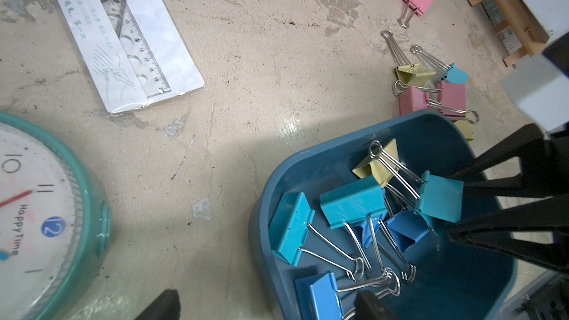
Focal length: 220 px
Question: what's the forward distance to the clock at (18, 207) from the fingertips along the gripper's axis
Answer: 2.6 cm

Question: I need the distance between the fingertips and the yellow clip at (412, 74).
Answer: 35.0 cm

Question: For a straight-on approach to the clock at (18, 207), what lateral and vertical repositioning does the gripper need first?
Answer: left: 12.5 cm, then up: 2.8 cm

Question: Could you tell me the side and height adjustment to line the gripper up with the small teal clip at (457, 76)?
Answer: right: 28.0 cm, then up: 6.9 cm

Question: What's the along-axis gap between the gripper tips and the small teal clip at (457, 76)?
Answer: 30.0 cm

